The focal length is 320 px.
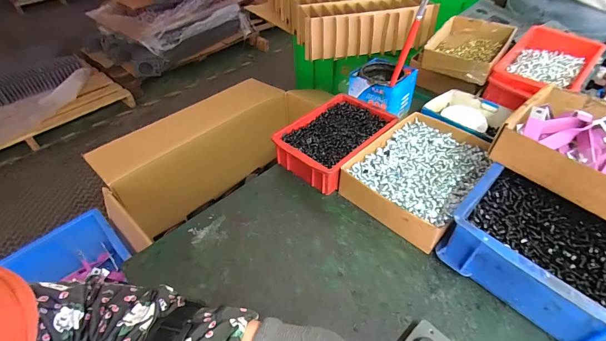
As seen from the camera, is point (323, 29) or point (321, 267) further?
point (323, 29)

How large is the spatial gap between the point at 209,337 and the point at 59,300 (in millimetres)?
137

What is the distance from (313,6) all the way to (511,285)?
73.6cm

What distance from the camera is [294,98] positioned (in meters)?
0.974

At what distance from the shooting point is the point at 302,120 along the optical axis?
56.1 centimetres

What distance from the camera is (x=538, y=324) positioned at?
1.163 ft

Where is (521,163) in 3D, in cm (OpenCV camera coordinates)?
(27.6, -0.9, 40.2)

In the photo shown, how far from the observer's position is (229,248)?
17.03 inches

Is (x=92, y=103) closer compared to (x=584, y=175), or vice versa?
(x=584, y=175)

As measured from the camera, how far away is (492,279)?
373mm

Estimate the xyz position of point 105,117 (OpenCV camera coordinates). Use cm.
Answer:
(-132.3, -35.6, 213.4)

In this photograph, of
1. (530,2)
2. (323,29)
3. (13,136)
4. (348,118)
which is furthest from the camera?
(13,136)

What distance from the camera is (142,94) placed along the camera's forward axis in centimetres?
227.8

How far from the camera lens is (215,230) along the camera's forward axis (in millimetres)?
455

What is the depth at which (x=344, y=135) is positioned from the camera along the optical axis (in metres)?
0.535

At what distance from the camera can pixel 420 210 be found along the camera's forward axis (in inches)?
16.63

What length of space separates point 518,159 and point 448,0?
42.02 inches

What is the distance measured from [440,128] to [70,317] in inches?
21.99

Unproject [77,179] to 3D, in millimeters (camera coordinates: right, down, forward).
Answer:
(-1261, 51, 1774)

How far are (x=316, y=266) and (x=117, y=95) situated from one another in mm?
2358

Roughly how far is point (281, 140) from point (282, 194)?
3.41 inches

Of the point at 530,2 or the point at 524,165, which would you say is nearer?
the point at 524,165

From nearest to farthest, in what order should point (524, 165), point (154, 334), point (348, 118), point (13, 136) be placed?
1. point (154, 334)
2. point (524, 165)
3. point (348, 118)
4. point (13, 136)
